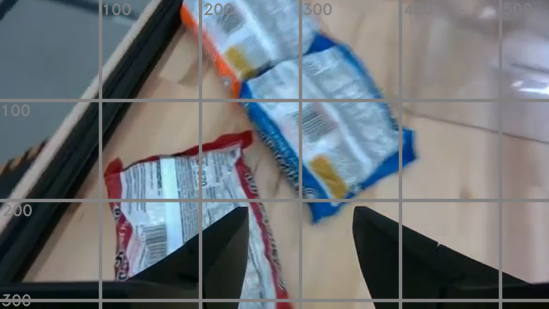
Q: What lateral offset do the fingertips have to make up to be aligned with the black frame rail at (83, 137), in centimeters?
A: 18.2 cm left
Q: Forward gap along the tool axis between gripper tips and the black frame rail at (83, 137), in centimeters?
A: 16.8 cm
